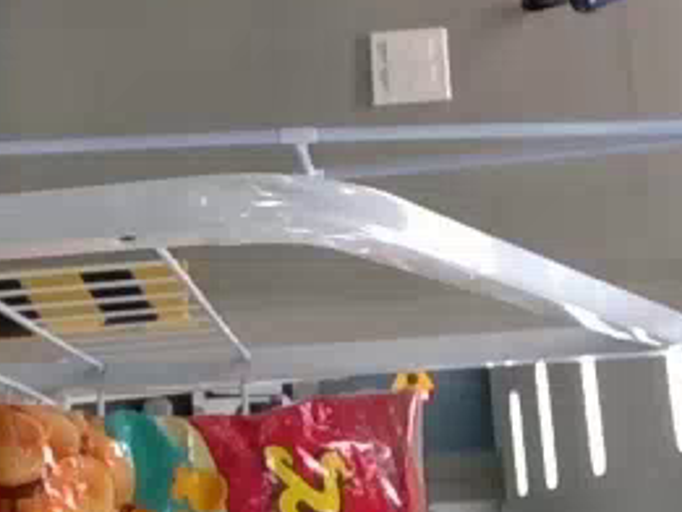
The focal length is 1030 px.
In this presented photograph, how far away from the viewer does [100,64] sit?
5.578ft

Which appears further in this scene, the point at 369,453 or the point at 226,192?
the point at 369,453

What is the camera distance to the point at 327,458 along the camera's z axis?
17.80 inches

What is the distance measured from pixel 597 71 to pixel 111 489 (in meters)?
1.34

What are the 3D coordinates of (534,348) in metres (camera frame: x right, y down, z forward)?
(0.090, 0.045, 0.509)

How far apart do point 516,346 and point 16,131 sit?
4.414 feet

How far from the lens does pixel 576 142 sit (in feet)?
4.68

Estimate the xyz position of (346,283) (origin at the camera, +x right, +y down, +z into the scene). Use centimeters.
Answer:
(0.3, 4.3, 158.9)

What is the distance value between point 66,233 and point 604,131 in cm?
114.7

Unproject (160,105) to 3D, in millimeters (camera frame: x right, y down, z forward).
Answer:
(-297, -245, 1670)

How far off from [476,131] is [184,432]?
957 mm

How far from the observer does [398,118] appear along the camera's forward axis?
161.7 centimetres

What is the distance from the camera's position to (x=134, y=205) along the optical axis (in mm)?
267

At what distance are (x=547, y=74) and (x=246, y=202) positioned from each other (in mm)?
1402

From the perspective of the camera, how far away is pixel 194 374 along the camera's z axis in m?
0.51

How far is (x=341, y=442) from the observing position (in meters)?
0.47

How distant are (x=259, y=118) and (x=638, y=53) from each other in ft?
1.87

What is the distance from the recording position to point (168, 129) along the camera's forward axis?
165.8 centimetres

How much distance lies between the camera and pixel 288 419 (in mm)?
458
